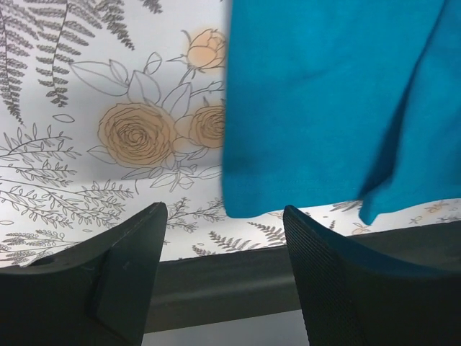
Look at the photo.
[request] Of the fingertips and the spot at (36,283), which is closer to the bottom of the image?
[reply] the spot at (36,283)
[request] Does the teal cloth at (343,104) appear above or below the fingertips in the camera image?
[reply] above
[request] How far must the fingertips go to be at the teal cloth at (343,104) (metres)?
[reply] 0.085 meters
